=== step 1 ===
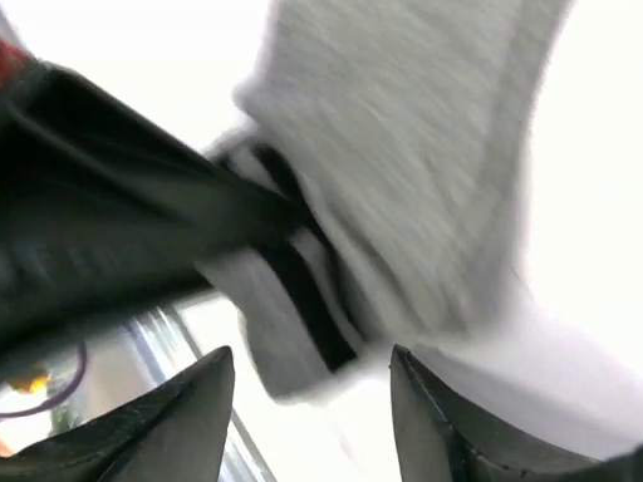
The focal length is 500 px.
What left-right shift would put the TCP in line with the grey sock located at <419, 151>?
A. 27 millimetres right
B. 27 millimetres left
A. 27 millimetres right
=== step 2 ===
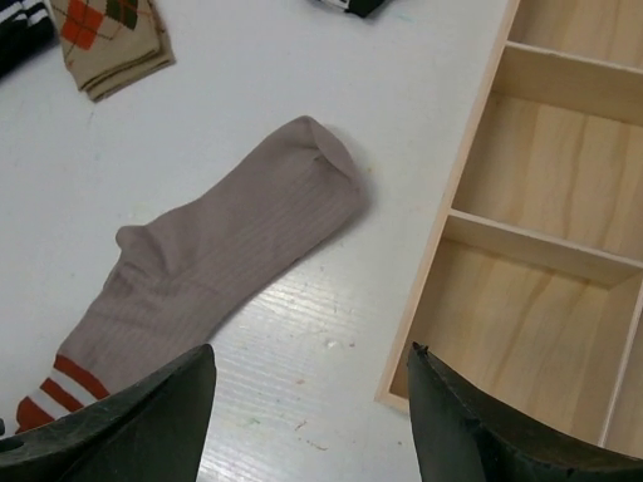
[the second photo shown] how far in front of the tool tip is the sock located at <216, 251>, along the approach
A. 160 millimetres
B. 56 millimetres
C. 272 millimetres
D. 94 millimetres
A. 160 millimetres
